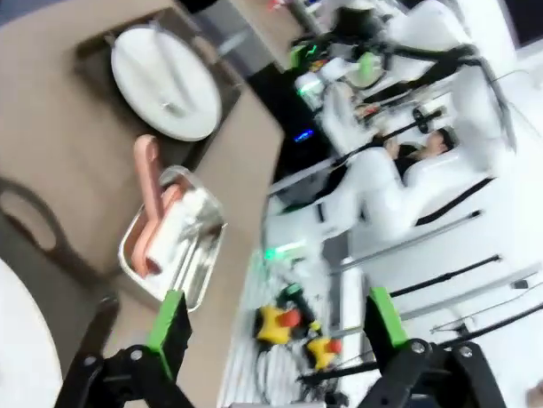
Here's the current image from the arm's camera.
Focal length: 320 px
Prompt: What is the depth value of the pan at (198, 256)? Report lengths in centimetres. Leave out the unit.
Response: 46.0

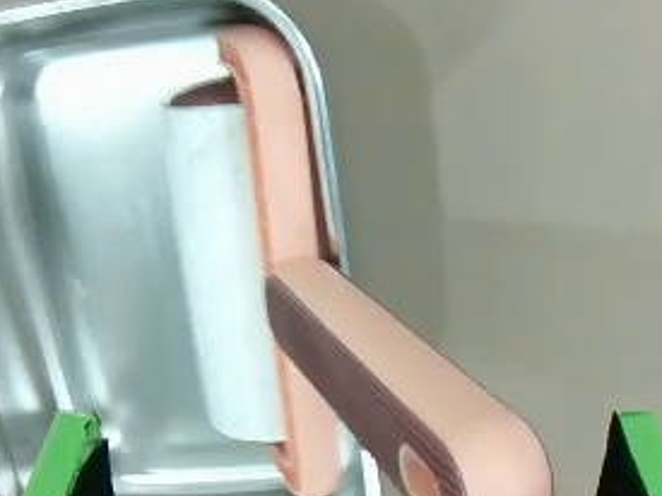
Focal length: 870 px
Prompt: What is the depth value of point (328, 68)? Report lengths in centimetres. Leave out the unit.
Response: 26.9

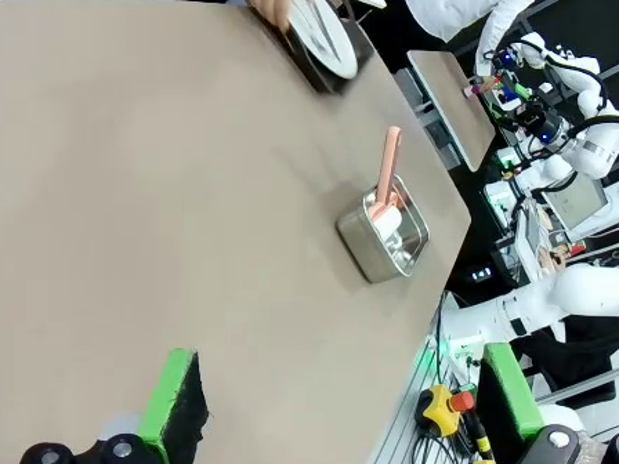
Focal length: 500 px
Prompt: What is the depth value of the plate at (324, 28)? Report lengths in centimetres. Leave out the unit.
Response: 89.4

